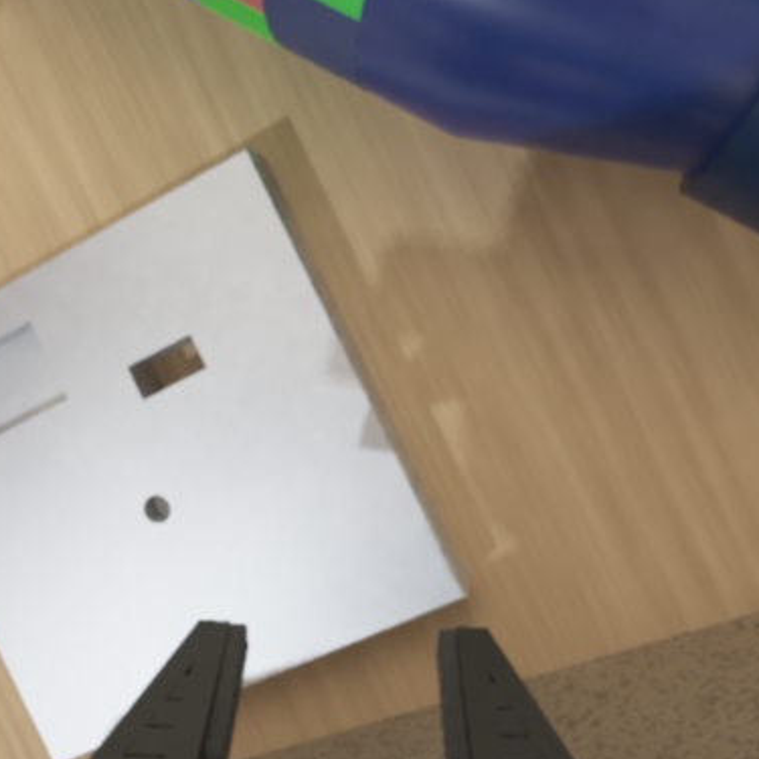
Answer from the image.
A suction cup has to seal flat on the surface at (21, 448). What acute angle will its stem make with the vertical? roughly 0 deg
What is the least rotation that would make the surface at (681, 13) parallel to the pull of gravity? roughly 68 deg
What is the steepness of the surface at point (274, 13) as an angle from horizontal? roughly 69 deg
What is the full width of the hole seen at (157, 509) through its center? roughly 5 mm
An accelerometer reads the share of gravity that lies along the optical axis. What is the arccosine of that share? roughly 10 deg
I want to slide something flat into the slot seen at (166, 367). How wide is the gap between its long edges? roughly 6 mm
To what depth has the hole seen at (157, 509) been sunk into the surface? roughly 4 mm
